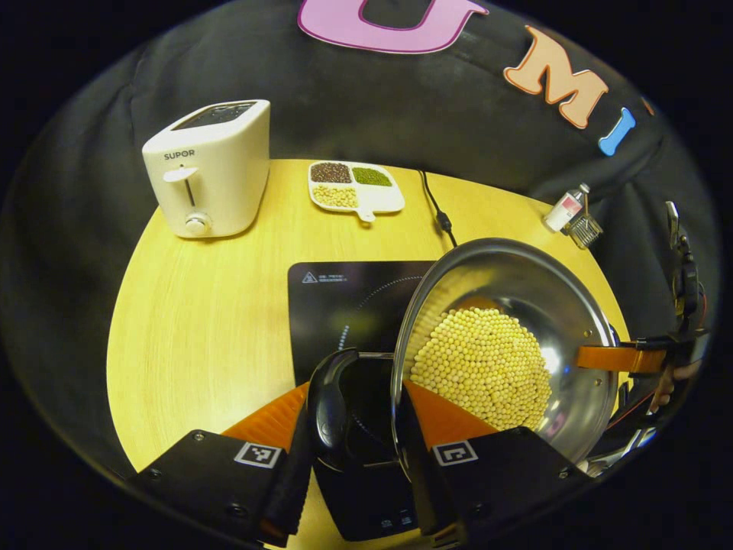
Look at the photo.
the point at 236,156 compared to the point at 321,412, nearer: The point at 321,412
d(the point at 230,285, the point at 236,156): 154mm
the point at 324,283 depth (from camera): 218mm
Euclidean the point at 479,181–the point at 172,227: 662mm
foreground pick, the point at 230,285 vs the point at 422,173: The point at 230,285
